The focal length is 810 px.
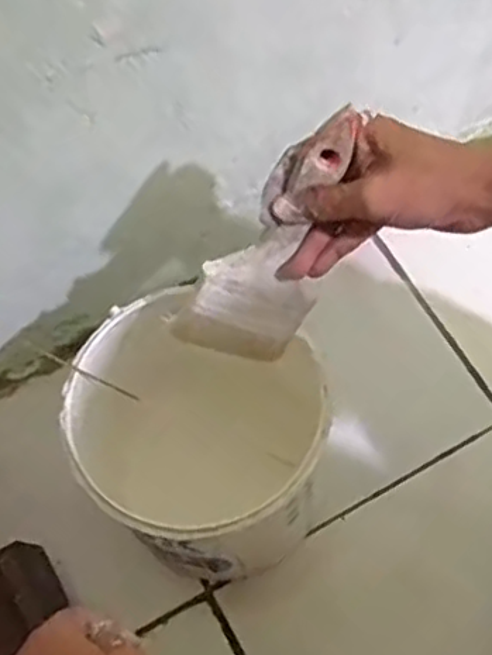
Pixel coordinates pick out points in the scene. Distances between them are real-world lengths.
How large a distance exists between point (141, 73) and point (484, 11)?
1.033ft

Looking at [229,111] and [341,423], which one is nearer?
[229,111]

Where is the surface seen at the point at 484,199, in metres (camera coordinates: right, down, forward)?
(0.124, -0.066, 0.423)

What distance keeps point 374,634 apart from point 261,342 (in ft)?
0.96

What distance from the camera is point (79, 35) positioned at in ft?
1.67

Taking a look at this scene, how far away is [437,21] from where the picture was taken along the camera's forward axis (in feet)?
2.18

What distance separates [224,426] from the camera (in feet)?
2.27

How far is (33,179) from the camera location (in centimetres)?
59.1

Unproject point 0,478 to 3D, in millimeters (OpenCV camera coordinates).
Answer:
(-222, 139, 742)

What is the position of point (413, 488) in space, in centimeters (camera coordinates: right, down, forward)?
(14.8, 14.2, 69.8)

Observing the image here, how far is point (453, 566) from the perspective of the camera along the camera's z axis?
0.68m

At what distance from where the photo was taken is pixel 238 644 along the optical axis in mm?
647

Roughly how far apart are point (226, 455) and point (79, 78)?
32.0 centimetres

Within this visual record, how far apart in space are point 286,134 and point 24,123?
0.22 m

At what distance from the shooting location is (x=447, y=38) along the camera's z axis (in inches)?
27.20

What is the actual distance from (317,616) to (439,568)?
113mm

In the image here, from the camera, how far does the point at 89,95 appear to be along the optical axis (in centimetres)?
54.7

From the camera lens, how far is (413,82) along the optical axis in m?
0.71

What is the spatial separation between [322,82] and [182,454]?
0.32m
